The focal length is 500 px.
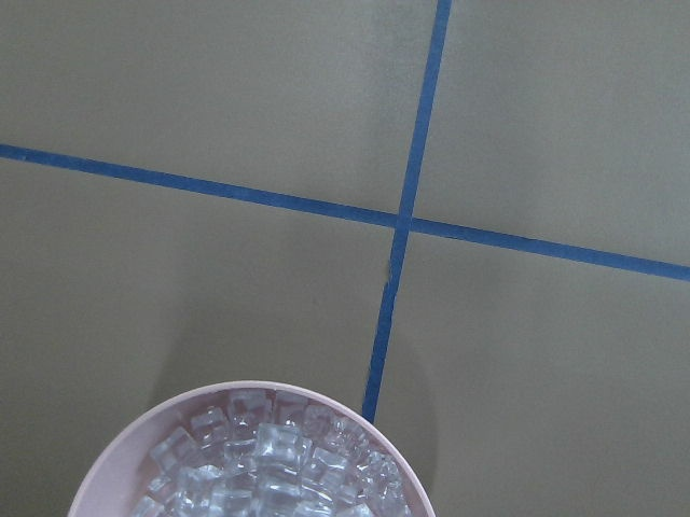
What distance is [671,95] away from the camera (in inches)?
14.31

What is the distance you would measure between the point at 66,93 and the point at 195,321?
20.2 centimetres

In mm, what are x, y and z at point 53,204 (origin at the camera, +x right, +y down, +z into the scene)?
(-219, -40, 373)

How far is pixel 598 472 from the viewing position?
1.134ft

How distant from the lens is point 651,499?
1.125 feet

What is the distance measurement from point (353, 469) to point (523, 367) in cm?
14.1

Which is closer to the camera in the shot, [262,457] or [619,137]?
[262,457]

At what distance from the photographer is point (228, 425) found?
30.8cm

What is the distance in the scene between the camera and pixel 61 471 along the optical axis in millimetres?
357

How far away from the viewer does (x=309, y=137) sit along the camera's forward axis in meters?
0.370

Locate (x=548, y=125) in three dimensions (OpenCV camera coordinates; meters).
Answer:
(0.148, -0.096, 0.365)

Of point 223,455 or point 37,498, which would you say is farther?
point 37,498

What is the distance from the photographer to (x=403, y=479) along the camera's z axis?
0.275m

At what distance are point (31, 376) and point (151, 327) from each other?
95 mm

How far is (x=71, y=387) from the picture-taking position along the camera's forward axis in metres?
0.362

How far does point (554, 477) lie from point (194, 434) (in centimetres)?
24.6

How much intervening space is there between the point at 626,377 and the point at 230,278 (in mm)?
291

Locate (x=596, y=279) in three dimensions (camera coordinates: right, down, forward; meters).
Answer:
(0.178, 0.016, 0.355)

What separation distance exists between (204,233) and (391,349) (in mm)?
161

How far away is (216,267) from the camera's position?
1.198 ft

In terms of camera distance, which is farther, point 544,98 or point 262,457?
point 544,98
